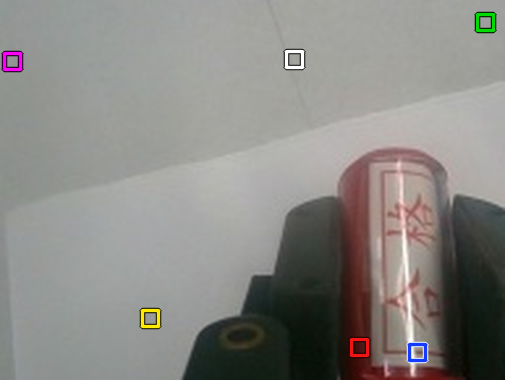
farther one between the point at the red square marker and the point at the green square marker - the point at the green square marker
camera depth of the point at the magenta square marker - 183 mm
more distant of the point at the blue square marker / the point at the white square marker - the point at the white square marker
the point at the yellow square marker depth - 142 mm
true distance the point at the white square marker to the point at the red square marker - 110 mm
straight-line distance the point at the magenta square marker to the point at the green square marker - 143 mm
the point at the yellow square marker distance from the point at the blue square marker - 81 mm
